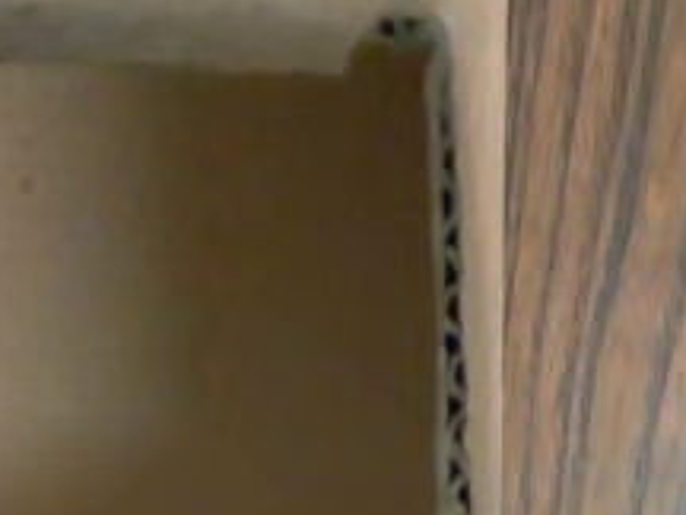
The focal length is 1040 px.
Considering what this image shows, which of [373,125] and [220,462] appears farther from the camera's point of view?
[220,462]

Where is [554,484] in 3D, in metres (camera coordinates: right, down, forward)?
(0.037, 0.039, 0.175)

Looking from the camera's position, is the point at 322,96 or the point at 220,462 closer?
the point at 322,96

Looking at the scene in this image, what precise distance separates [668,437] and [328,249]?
65 millimetres

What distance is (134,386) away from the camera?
173 mm

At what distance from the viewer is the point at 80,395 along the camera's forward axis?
175 millimetres

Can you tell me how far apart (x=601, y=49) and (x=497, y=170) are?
0.023m

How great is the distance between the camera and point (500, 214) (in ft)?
0.507

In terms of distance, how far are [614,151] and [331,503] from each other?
0.075 meters

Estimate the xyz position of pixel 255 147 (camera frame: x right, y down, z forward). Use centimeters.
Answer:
(-1.2, -1.6, 15.5)

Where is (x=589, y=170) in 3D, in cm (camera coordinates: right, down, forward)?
(3.8, -1.3, 15.3)

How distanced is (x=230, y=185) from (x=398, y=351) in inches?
1.43

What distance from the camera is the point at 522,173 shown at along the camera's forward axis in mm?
155

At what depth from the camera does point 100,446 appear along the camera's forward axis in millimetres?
178

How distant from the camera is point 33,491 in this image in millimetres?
184

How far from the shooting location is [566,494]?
0.175 metres

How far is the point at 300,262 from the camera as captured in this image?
160 millimetres

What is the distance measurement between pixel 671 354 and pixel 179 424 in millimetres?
81

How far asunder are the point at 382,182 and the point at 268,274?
0.92 inches

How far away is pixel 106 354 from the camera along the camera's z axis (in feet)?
0.563
